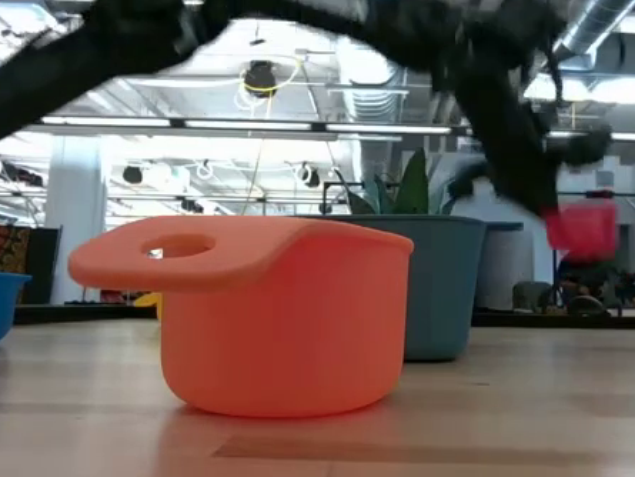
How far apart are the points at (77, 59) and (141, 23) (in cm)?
6.3
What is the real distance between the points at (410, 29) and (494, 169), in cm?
16.6
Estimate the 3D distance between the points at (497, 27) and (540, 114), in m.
0.098
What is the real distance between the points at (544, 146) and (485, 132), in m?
0.065
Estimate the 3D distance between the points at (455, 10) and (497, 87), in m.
0.080
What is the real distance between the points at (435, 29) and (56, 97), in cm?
34.2
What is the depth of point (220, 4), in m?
0.457
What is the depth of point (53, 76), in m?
0.388
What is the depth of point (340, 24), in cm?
44.5
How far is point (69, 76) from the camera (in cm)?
39.5
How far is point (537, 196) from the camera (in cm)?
50.7
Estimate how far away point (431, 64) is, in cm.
46.6
